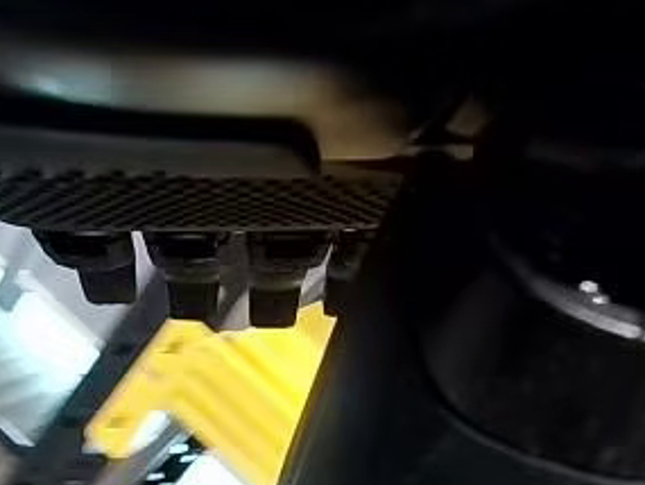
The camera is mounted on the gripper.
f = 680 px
[request] Tell me the distance from the camera to pixel 225,198.
[reply] 7.8 cm
[request] How far does pixel 152,207 lie from the point of view of this shot?
[reply] 8.4 cm
[request] Pixel 573,381 is less than 10 cm from camera, true?
[reply] Yes
[request] Straight-line distance, pixel 476,461 to pixel 462,477?
[reply] 0.2 cm
[request] Which is farther from the spot the photo was taken from, pixel 96,19 or pixel 73,189?
[reply] Pixel 73,189
[request] Checking: how far is pixel 476,461 from my camera right now?
[reply] 6.0 cm
